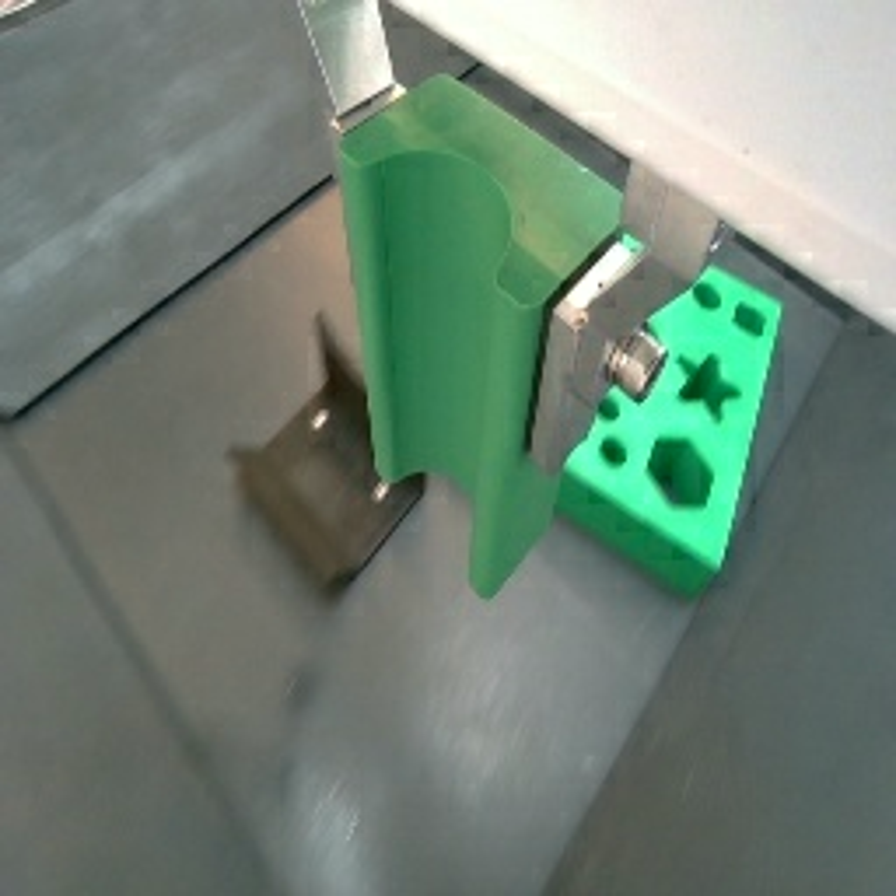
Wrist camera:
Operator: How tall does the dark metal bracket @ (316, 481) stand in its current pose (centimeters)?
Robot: Its top is 3.7 centimeters up.
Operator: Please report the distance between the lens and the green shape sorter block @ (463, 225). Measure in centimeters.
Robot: Somewhere near 13.4 centimeters.
